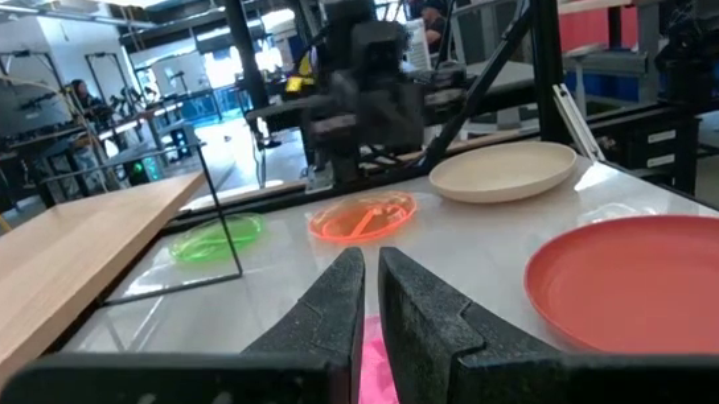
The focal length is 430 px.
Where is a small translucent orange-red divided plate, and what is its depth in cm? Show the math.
Position in the image: (362, 219)
Endpoints: (310, 225), (415, 210)
Span in the image = sqrt((415 - 310)**2 + (225 - 210)**2) = 106 px
True span ~ 15.4 cm
Distance from the camera = focal length * true span / span in the image = 430 * 15.4 / 106 = 62.5 cm
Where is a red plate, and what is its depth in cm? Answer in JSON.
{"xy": [639, 281], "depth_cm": 35.3}
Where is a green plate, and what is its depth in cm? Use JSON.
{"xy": [201, 246], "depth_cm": 67.8}
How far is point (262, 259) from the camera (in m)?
0.593
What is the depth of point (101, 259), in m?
0.298
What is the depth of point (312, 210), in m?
0.722
